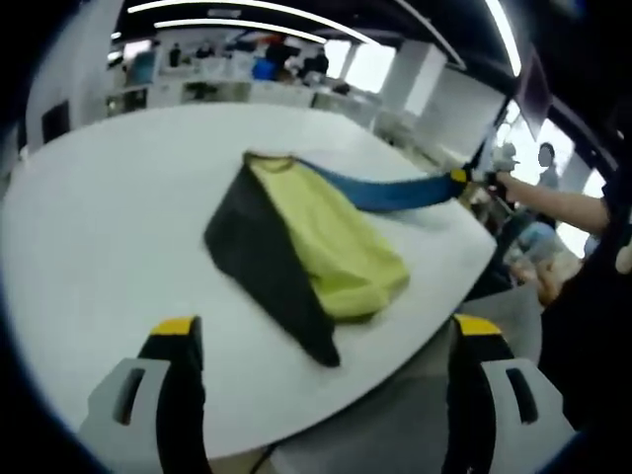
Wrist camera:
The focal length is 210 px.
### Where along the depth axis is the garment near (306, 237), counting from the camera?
30.4 cm

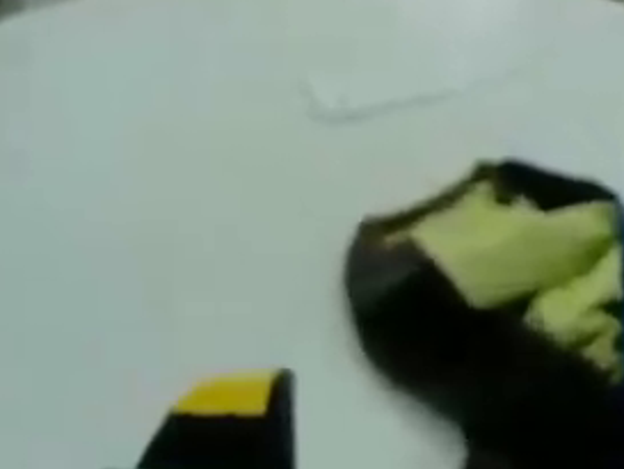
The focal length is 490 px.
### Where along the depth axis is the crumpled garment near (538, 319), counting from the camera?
25.4 cm

